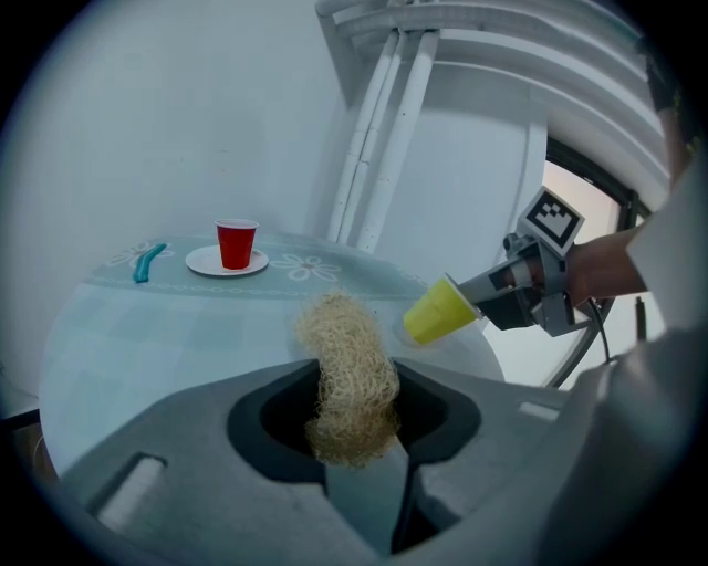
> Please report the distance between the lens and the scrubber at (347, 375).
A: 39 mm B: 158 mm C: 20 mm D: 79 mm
D: 79 mm
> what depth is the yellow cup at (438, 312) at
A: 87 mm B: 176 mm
B: 176 mm
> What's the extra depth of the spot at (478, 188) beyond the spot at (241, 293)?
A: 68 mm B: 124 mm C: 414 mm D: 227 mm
C: 414 mm
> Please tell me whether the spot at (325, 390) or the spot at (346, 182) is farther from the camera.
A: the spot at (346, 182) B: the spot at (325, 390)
A: the spot at (346, 182)
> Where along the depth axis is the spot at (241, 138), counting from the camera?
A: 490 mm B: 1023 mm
A: 490 mm
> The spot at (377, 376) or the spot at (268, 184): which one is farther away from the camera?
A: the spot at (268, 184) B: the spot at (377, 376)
A: the spot at (268, 184)
